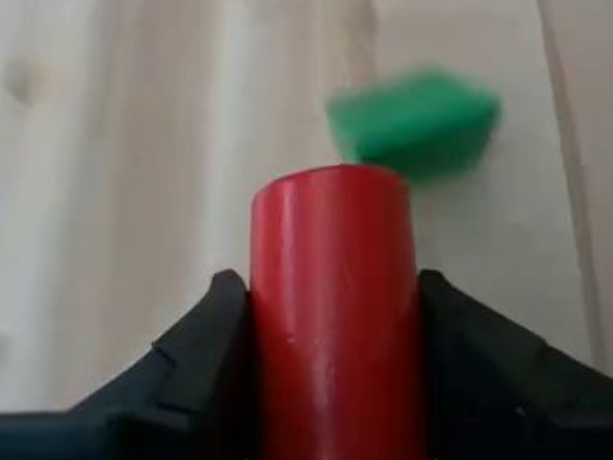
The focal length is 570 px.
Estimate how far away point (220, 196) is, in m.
0.144
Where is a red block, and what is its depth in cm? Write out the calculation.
Pixel: (335, 330)
Opposite edges: (256, 338), (420, 338)
Apparent span = 420 − 256 = 164 px
True span ≈ 2.5 cm
Depth = focal length × true span ÷ apparent span = 570 × 2.5 ÷ 164 = 8.7 cm
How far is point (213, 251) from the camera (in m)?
0.139
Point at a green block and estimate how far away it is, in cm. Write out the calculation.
Pixel: (413, 126)
Opposite edges: (338, 149), (498, 106)
Apparent span = √((498 − 338)² + (149 − 106)²) = 166 px
True span ≈ 3.6 cm
Depth = focal length × true span ÷ apparent span = 570 × 3.6 ÷ 166 = 12.4 cm
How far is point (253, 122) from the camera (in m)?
0.150
